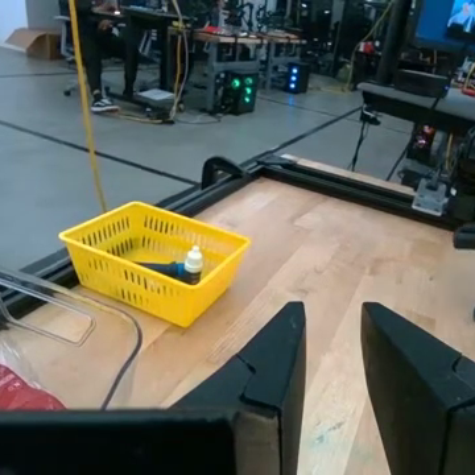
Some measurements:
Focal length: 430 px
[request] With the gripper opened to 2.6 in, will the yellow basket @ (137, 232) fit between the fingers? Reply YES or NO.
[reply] NO
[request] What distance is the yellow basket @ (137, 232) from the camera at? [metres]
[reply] It's roughly 0.487 m from the lens.
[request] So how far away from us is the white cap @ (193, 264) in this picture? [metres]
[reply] Roughly 0.427 m from the viewpoint.
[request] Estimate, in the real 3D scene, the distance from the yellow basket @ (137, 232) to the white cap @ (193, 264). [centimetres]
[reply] ~10.4 cm
